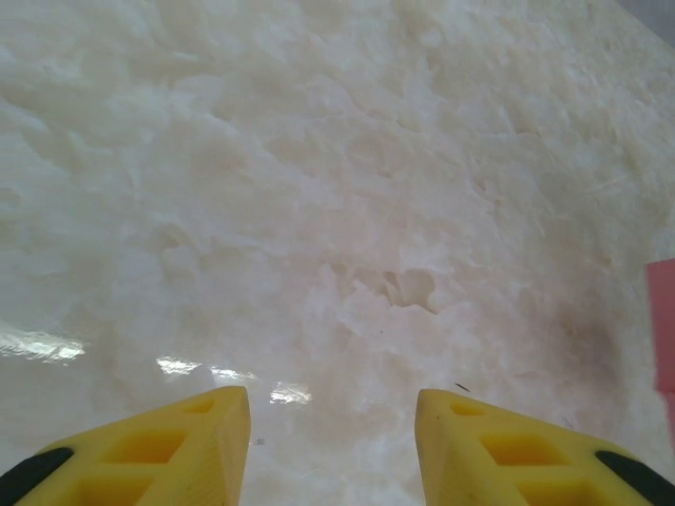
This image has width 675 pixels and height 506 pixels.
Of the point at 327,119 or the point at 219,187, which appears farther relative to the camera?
the point at 327,119

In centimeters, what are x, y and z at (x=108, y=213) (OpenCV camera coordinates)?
(-10.7, -2.1, 19.7)

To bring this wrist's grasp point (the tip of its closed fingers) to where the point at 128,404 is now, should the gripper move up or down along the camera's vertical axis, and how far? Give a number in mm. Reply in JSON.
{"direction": "down", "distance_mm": 32}

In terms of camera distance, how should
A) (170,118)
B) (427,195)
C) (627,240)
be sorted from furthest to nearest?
(627,240) → (427,195) → (170,118)

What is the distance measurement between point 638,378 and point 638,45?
0.392 m

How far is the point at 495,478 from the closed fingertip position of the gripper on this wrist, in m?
0.043

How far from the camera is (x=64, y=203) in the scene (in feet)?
0.625

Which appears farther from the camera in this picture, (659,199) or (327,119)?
(659,199)

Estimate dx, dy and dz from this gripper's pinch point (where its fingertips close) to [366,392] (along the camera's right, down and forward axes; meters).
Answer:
(0.020, 0.043, 0.142)

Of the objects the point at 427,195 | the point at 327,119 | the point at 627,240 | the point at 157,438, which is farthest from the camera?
the point at 627,240

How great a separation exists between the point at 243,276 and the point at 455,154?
186 millimetres

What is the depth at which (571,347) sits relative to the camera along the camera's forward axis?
320 millimetres

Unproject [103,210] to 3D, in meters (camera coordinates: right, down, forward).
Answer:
(-0.108, -0.022, 0.197)

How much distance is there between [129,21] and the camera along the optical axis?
222 millimetres

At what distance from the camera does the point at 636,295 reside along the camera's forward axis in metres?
0.374

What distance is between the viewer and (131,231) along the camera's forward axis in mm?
200

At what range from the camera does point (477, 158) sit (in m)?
0.318

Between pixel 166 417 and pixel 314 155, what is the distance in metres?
0.203

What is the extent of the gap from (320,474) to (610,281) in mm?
305

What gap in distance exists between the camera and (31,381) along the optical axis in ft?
0.562

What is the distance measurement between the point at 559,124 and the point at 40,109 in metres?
0.396

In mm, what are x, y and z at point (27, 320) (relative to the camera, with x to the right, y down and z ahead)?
(-129, 27, 175)

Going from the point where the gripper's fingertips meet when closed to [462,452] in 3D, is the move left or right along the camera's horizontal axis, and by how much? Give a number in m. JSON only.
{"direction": "right", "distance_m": 0.020}

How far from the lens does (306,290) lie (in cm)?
23.3

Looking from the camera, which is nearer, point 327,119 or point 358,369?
point 358,369

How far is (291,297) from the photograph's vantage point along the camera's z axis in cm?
22.9

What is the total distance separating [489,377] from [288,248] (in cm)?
16.2
